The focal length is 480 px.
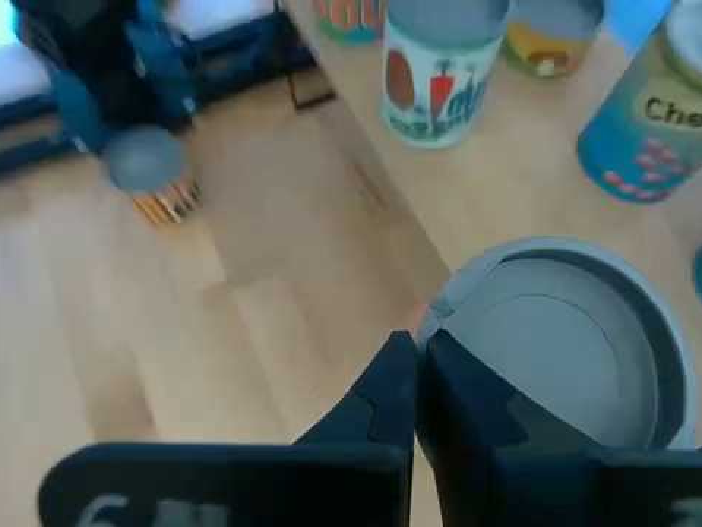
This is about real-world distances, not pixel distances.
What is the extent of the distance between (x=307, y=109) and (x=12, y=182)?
0.297 metres

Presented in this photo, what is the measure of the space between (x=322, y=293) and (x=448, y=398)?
344mm

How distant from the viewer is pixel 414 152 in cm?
29.8

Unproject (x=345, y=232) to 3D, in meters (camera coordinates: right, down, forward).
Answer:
(-0.004, -0.029, 0.440)

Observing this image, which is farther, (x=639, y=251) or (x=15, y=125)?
(x=15, y=125)

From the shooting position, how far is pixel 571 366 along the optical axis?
0.369 feet

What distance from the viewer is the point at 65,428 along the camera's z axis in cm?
38.2

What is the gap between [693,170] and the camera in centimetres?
24.9

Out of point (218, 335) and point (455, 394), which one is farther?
point (218, 335)

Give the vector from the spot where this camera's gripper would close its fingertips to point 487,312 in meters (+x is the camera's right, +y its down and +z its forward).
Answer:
(0.018, -0.008, 0.005)

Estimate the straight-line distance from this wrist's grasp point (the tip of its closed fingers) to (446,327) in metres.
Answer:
0.010

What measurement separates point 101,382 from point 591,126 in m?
0.410

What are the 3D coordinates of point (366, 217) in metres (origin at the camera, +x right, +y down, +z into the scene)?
(0.015, -0.043, 0.445)

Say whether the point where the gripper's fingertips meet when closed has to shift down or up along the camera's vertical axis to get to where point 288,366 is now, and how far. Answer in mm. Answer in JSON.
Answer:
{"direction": "down", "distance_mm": 65}

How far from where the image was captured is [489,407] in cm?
6.7

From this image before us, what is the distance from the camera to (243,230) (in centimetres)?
44.4

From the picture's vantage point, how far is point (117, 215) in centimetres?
45.4

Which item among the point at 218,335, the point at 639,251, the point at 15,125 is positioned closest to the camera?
the point at 639,251

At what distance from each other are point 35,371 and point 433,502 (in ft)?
1.117

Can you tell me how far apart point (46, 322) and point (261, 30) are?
0.350m

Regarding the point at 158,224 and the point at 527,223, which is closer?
the point at 527,223

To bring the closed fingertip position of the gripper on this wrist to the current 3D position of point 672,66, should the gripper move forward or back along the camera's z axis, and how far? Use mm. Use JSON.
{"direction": "forward", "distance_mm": 96}

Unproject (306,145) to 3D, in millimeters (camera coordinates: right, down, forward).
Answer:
(-44, -118, 478)

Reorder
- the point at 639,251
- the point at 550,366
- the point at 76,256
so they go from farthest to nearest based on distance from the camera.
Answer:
the point at 76,256
the point at 639,251
the point at 550,366

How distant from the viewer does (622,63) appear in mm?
318

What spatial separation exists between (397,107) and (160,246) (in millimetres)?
270

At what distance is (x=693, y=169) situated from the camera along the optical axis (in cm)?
24.7
